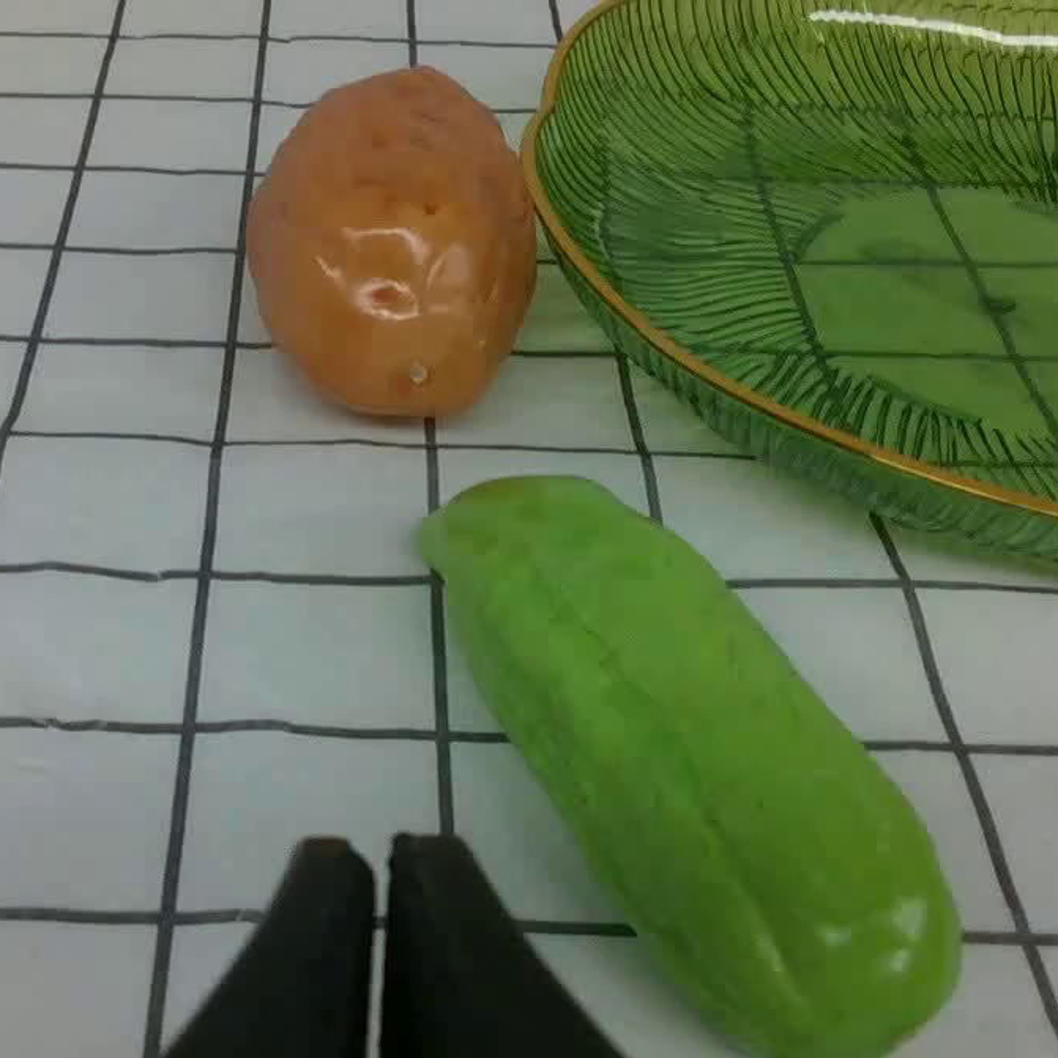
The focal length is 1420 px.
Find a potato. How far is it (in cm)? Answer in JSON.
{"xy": [391, 223], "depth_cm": 28.8}
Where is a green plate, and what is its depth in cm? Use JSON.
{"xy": [953, 230], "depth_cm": 38.9}
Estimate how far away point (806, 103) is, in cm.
41.6
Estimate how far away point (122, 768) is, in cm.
25.9
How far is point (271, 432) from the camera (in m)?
0.32
